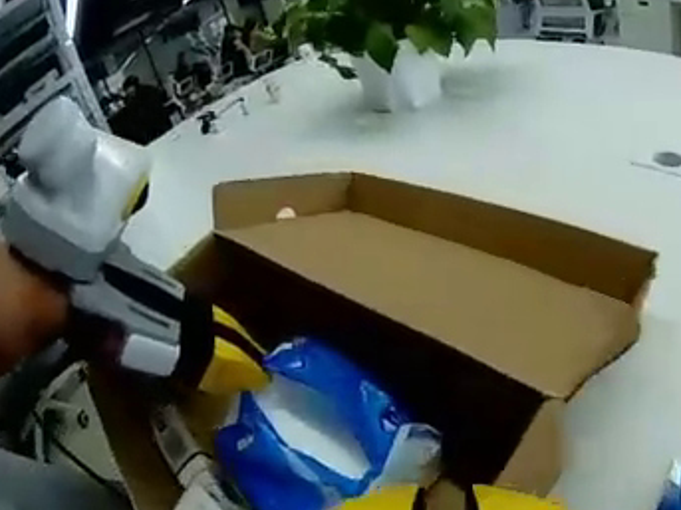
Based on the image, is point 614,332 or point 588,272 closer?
point 614,332

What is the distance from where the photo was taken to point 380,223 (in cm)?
38.4

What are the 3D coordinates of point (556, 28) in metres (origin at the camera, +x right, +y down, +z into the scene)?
(1.554, -1.861, 2.633)

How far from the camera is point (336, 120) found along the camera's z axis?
0.780 meters

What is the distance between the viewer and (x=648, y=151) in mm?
381

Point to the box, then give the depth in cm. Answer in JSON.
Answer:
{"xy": [402, 282], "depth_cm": 23.8}

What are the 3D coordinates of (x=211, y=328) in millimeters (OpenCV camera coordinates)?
(-80, 42, 244)

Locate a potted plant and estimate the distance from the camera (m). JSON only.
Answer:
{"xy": [392, 14], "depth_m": 0.559}

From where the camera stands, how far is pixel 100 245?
0.195m

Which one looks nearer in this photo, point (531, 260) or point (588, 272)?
point (588, 272)

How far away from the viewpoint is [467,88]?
0.716 metres

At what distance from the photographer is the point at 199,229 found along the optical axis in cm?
60.3

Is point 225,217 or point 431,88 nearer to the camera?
point 225,217

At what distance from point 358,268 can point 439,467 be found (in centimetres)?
12.7

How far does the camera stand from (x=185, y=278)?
0.330 m

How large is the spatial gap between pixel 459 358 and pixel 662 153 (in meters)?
0.413

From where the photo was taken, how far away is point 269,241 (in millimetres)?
316

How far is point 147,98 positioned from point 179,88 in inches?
131.70

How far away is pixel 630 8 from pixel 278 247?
3168mm
